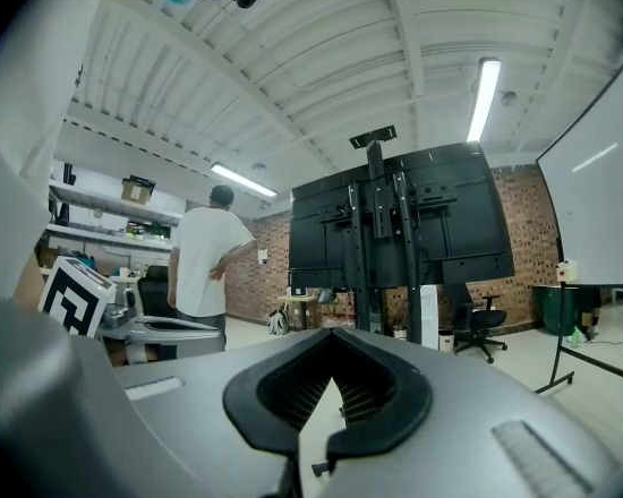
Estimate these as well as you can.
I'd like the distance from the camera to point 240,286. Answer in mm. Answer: 4128 mm.
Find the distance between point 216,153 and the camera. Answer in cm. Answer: 228.3 cm.
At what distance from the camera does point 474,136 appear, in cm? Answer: 115.7 cm.
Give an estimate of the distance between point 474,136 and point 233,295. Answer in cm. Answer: 551.1 cm.
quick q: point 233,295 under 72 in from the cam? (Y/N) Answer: N.
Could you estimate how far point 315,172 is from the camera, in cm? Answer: 269.4 cm.
